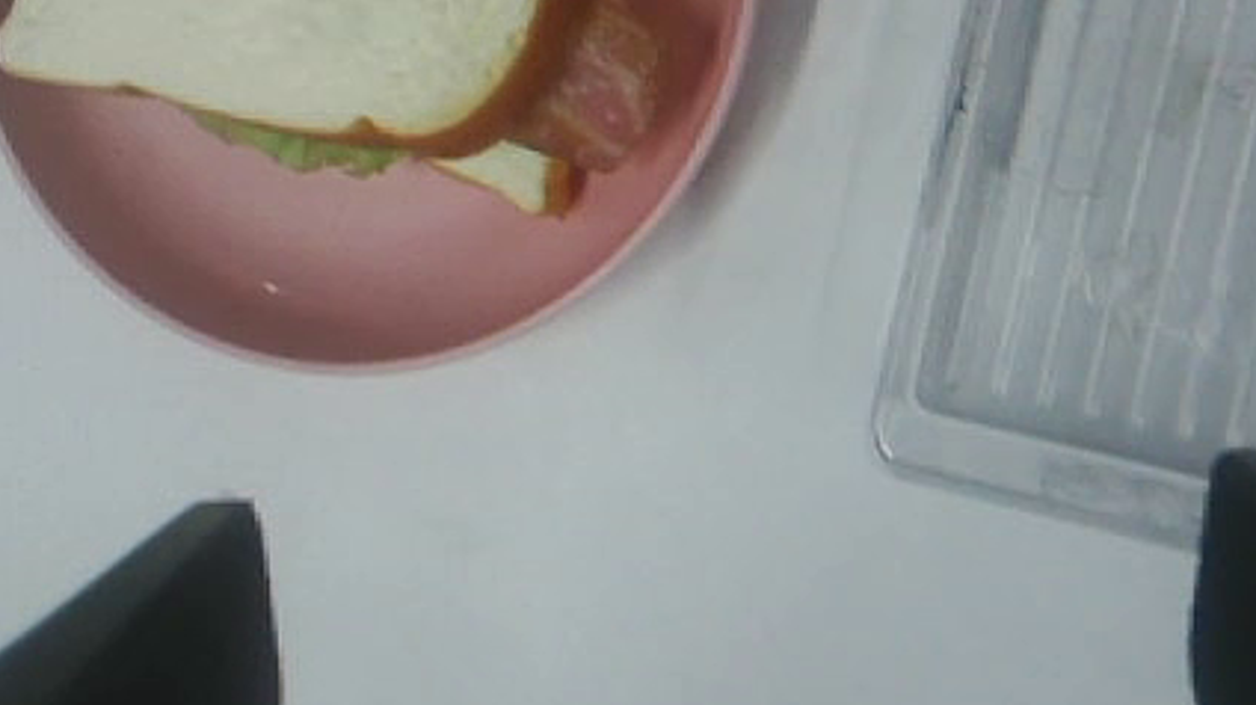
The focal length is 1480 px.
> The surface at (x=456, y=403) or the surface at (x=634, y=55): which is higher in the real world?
the surface at (x=634, y=55)
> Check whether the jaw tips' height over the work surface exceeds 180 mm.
yes
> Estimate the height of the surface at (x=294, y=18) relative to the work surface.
57 mm
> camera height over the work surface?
366 mm
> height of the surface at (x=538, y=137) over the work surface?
29 mm
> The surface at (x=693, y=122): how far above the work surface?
20 mm
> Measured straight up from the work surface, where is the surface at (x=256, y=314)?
19 mm
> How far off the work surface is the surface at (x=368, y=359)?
27 mm
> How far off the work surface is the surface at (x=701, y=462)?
0 mm
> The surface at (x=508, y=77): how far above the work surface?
58 mm
